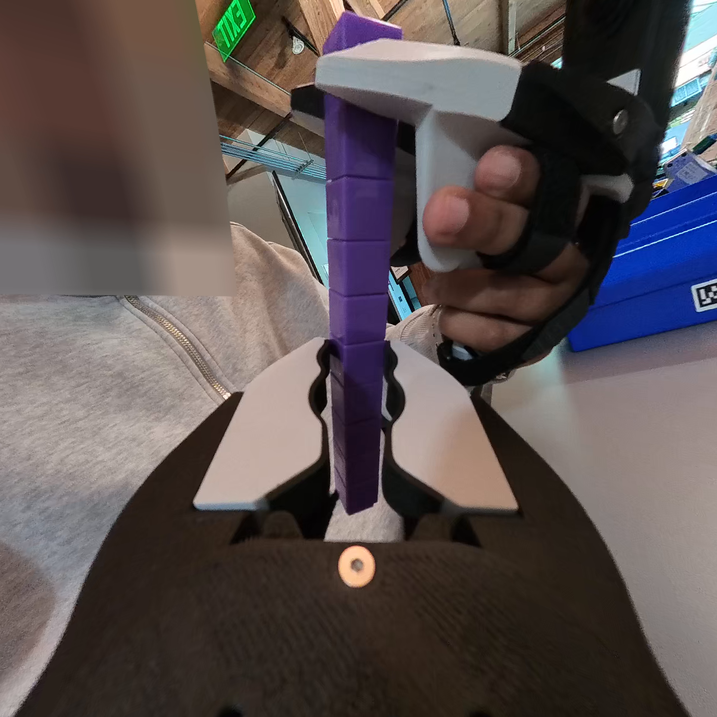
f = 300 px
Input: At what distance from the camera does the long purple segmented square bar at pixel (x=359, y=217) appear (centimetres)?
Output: 10.5 centimetres or so.
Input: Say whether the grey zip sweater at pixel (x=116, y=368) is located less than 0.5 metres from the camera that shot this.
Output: yes
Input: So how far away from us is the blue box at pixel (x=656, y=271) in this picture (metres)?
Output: Looks like 0.310 metres.
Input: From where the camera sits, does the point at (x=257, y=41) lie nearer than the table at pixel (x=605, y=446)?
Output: no
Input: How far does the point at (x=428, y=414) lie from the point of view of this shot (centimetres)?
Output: Estimated at 8.8 centimetres.
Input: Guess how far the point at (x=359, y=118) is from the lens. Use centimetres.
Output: Around 9.5 centimetres.
